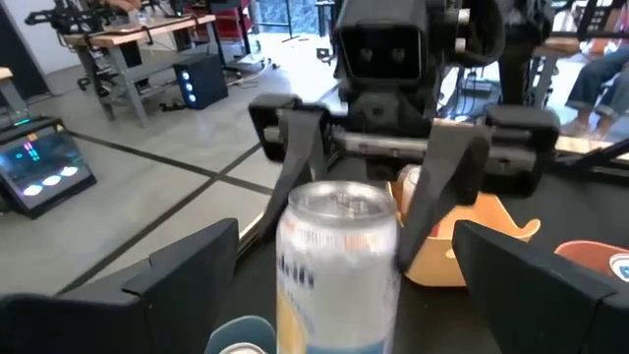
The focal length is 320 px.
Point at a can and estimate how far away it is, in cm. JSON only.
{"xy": [337, 227], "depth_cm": 12.7}
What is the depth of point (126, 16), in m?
3.160
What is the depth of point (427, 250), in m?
0.408
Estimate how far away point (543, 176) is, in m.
0.679
